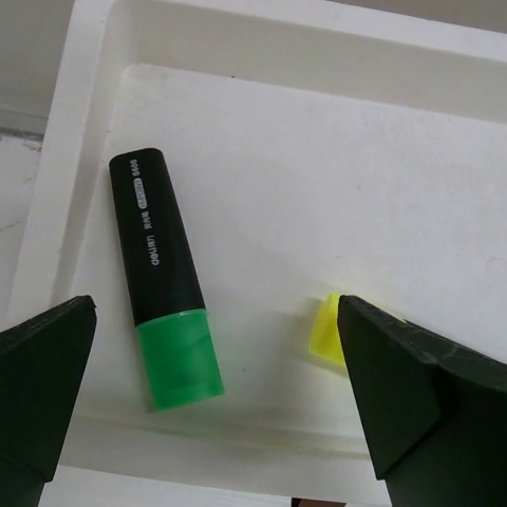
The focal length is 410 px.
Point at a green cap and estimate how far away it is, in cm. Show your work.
Location: (175, 342)
Opposite edges: (169, 315), (190, 403)
Span in the image = √((190 − 169)² + (403 − 315)²) = 90 px
Real span ≈ 3.1 cm
Distance from the camera = focal length × real span / span in the image = 410 × 3.1 / 90 = 14.1 cm
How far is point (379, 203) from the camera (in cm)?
18.8
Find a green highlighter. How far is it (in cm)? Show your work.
Location: (164, 287)
Opposite edges: (131, 152), (190, 403)
Span in the image = √((190 − 131)² + (403 − 152)²) = 258 px
Real span ≈ 10.1 cm
Distance from the camera = focal length × real span / span in the image = 410 × 10.1 / 258 = 16.1 cm
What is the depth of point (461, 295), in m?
0.18
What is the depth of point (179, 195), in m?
0.18
